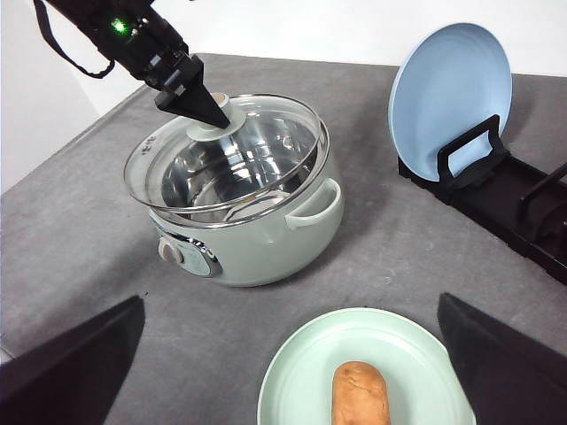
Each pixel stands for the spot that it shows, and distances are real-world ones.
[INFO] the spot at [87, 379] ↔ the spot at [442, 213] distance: 20 inches
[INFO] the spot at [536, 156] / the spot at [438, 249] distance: 8 inches
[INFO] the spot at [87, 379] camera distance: 3 inches
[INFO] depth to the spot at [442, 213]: 21 inches
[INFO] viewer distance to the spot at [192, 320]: 20 inches
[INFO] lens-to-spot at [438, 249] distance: 20 inches
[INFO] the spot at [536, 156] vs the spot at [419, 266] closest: the spot at [419, 266]
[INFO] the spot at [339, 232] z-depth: 22 inches
